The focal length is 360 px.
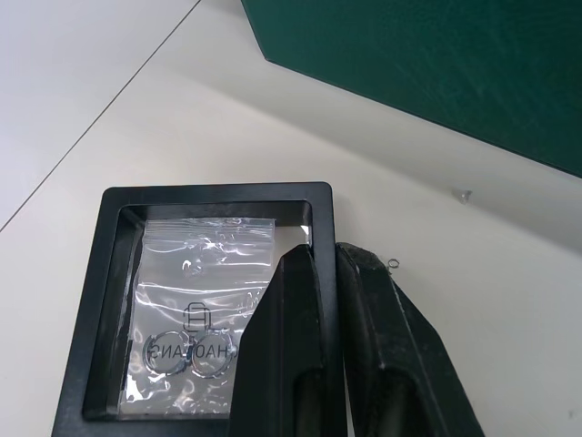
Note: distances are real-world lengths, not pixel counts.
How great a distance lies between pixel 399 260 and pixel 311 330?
56 millimetres

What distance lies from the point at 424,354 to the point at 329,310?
2.6 cm

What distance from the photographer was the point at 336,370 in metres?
0.075

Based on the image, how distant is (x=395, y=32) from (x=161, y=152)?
0.101 m

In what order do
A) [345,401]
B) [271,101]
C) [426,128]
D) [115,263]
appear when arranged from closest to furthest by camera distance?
[345,401], [115,263], [426,128], [271,101]

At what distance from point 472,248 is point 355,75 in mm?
71

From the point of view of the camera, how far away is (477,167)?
115 millimetres

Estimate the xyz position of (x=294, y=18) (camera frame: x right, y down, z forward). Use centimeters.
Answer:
(0.1, -6.7, 12.0)

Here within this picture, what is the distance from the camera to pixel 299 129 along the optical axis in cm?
13.8

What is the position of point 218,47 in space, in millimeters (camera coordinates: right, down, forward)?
(-34, -79, 167)

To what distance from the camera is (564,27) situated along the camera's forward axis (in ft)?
0.248

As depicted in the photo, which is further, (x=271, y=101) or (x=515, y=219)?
(x=271, y=101)

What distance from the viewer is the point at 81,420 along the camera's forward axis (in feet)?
0.259

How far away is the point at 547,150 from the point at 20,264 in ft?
0.647

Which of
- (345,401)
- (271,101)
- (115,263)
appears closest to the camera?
(345,401)

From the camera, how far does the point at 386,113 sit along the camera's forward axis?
0.131m

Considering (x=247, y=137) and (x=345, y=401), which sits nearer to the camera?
(x=345, y=401)

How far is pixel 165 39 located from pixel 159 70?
21 millimetres

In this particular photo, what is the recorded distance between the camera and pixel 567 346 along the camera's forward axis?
0.091 metres

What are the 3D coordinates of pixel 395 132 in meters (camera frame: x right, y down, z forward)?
(0.037, -0.030, 0.127)

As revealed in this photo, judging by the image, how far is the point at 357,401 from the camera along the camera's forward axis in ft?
0.220

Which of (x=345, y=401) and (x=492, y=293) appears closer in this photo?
(x=345, y=401)

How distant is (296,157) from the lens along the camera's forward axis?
0.439 feet
